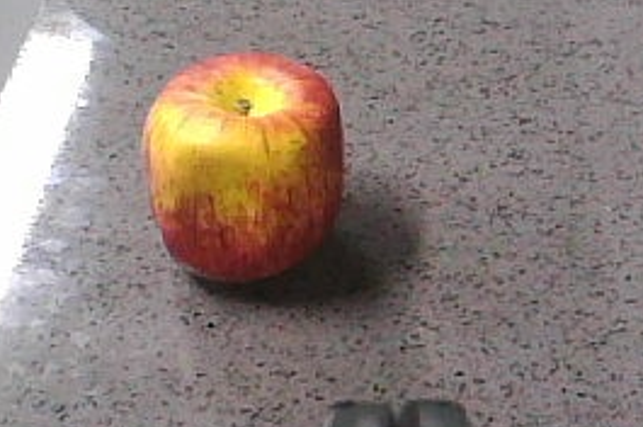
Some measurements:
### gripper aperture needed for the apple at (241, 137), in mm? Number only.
64

